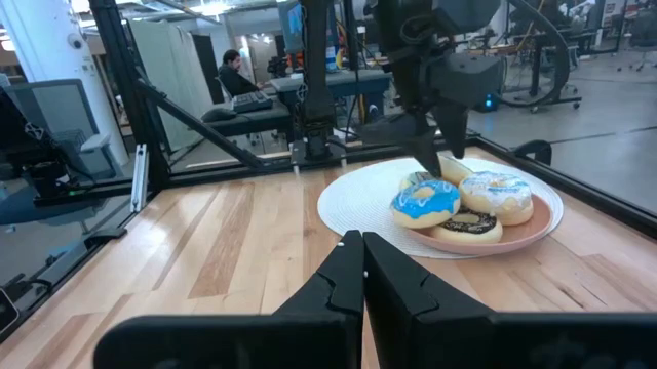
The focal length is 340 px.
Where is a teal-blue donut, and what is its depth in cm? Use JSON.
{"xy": [416, 206], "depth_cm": 39.0}
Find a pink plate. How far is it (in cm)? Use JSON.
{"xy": [520, 235], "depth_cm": 39.0}
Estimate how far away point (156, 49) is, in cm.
314.2
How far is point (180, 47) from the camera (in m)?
3.410
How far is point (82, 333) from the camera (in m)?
0.345
